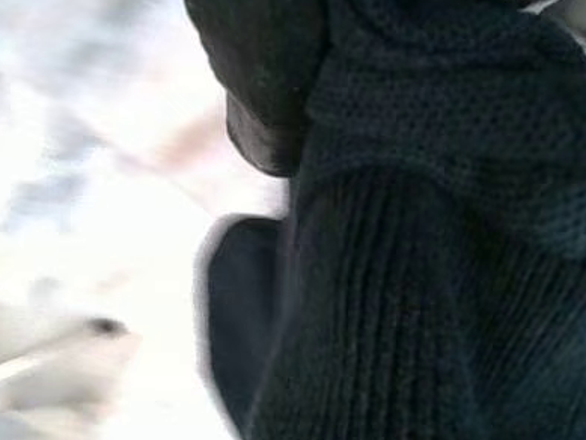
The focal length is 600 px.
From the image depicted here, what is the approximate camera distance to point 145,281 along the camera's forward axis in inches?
38.47

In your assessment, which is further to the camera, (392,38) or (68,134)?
(68,134)

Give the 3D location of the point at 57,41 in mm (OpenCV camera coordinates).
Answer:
(-346, -264, 882)

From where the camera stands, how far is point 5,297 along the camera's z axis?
1.004 m

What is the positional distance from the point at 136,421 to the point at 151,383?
87 mm

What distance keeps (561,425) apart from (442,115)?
0.036 meters

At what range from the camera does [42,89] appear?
901 mm

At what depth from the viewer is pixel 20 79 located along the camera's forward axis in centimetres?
90.0

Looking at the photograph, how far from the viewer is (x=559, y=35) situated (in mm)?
55

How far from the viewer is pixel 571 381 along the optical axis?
2.42 inches

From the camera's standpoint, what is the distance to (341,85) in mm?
57

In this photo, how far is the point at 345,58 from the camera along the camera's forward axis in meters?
0.056

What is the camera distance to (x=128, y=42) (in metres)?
0.872

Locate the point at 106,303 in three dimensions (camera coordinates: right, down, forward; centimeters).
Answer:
(-30.9, 13.8, 99.3)

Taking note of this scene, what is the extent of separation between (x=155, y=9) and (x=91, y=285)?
1.473 ft

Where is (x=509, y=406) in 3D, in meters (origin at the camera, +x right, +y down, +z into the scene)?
(0.022, 0.019, 0.060)

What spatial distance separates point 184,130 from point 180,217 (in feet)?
0.453

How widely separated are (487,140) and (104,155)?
924 mm

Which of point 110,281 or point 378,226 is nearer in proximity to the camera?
point 378,226

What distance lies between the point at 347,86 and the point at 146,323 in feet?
3.255

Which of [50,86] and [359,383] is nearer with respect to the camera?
[359,383]
